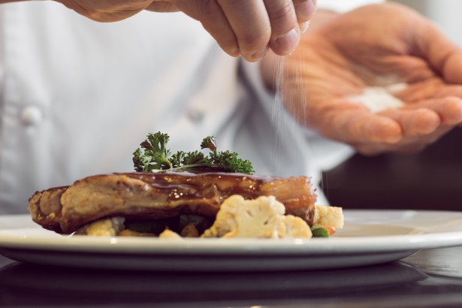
The distance between the lens and the green garnish located at (183, 159) is 0.694 m.
Of the spot at (294, 198) and the spot at (53, 104), the shallower in depth is the spot at (294, 198).
In this photo, of the cauliflower floret located at (256, 220) and the spot at (360, 31), the more distant one is the spot at (360, 31).
From where the picture was taken, the spot at (59, 128) is about 0.914 m away.
As the crow flies, the green garnish located at (183, 159) to the cooked meat located at (161, 196) is 0.071 m.
Measured from the camera, the cooked meat is 0.624 m away.
